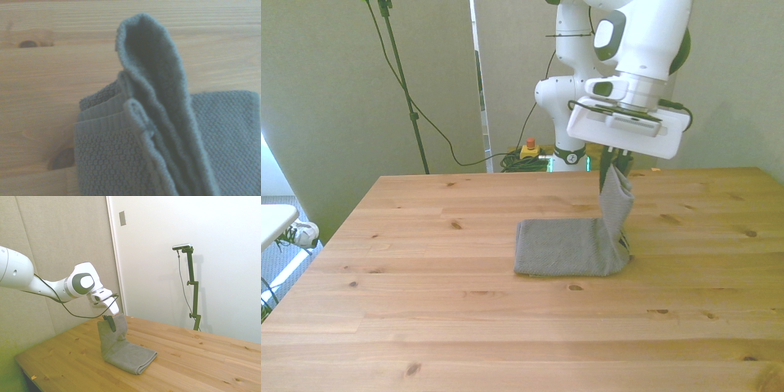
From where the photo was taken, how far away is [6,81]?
26.9 cm

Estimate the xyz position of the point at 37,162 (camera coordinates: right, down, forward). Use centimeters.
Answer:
(-9.3, 6.3, 25.5)

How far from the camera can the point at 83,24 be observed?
0.998 feet

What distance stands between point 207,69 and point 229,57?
40 mm

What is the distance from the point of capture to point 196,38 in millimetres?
335

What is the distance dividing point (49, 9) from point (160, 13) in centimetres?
14.1

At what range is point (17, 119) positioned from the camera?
26.1cm

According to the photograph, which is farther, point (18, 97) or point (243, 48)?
point (243, 48)

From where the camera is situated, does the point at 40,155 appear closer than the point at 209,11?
Yes

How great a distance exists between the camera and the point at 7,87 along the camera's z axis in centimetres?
26.7

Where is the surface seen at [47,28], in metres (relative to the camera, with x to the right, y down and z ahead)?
(-0.097, -0.085, 0.293)

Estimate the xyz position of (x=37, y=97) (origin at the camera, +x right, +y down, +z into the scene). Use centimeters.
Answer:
(-10.0, -0.4, 27.1)

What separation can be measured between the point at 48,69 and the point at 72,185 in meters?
0.130

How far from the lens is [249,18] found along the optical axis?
1.182ft

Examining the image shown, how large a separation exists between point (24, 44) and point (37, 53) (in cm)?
1.8

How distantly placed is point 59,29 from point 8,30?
0.182 feet

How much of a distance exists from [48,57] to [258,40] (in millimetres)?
288

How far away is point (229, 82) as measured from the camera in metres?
0.330

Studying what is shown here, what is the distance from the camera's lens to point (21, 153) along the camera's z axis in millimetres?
254

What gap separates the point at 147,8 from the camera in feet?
1.076

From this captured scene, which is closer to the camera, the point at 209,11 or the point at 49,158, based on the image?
the point at 49,158
